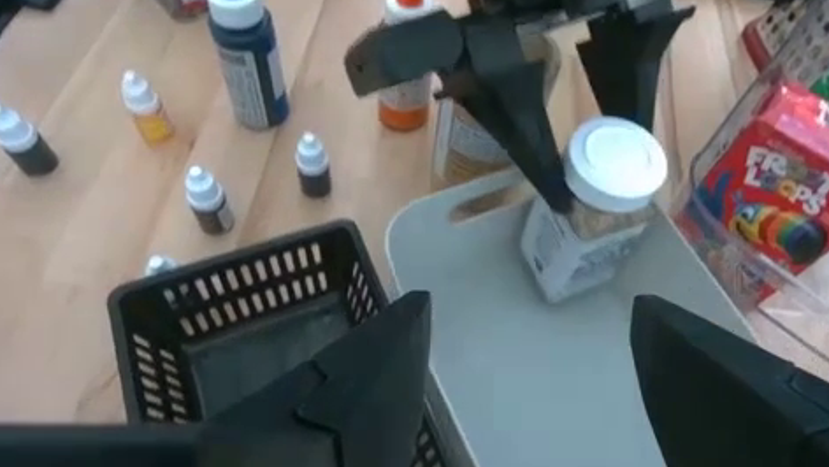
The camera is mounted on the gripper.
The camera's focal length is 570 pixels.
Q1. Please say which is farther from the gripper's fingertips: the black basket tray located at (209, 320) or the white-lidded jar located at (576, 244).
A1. the black basket tray

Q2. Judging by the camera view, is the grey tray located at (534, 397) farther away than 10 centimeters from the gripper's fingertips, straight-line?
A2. yes

